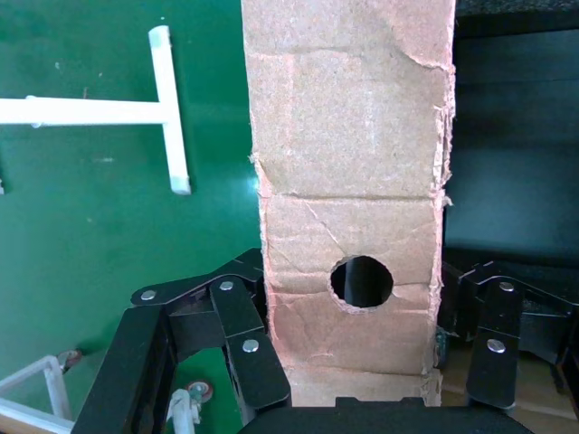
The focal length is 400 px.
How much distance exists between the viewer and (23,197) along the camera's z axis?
1.472m

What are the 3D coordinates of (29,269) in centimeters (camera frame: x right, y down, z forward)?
(-100.6, 20.7, 162.1)

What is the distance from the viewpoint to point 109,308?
1.478 meters

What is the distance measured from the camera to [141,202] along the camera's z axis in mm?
1222

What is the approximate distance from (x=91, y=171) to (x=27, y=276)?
2.214ft

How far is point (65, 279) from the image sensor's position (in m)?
1.535

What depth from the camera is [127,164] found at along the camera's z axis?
3.903 ft

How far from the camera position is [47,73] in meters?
1.214

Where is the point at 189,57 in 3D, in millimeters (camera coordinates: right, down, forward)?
(-242, -392, 993)

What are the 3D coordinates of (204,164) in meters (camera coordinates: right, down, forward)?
(-0.220, -0.140, 1.071)

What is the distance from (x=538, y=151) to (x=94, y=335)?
5.465 ft

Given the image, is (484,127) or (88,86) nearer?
(484,127)

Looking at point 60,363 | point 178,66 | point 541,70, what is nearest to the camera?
point 541,70

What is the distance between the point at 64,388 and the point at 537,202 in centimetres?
200.8

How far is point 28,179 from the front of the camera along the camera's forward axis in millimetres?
1424

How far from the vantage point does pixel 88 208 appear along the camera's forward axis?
1.337 metres

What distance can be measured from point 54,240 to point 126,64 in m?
0.749

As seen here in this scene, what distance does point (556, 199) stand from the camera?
13.84 inches

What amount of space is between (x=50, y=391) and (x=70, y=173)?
997mm

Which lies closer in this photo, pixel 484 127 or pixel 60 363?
pixel 484 127

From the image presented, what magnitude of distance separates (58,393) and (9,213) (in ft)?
2.501

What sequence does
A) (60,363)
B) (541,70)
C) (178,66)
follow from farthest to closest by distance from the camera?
(60,363)
(178,66)
(541,70)

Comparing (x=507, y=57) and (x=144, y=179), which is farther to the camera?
(x=144, y=179)
